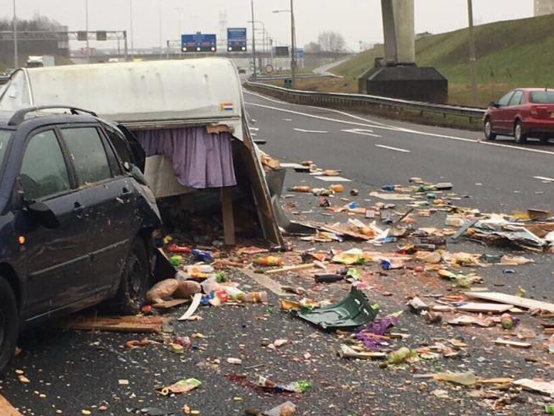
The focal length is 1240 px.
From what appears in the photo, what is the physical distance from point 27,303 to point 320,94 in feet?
193

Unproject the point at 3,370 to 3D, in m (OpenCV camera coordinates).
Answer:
(-1.59, 0.94, 7.18)

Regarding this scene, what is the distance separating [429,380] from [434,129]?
35.3m

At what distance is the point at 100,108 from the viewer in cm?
1316

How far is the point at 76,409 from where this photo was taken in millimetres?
6572

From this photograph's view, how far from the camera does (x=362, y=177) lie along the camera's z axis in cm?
2299

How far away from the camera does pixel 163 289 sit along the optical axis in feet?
33.5

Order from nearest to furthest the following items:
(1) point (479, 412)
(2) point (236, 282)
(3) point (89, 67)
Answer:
(1) point (479, 412) < (2) point (236, 282) < (3) point (89, 67)

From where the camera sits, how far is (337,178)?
22.7 meters

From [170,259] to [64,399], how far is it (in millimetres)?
4840

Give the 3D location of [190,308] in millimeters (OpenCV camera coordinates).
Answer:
(-690, 798, 9884)

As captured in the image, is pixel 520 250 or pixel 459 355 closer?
pixel 459 355

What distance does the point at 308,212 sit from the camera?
17807mm

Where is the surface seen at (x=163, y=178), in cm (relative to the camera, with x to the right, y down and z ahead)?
(-124, -32, 1356)

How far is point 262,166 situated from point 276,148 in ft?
55.8

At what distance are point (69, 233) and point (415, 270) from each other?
501cm

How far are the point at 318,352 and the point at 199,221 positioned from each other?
6.34 m

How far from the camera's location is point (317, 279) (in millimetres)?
11606

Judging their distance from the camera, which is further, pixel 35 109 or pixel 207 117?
pixel 207 117

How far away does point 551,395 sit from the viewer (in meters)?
7.12

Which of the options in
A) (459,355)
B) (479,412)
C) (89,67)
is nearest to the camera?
(479,412)

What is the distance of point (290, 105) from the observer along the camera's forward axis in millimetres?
70508

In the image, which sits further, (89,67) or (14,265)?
(89,67)
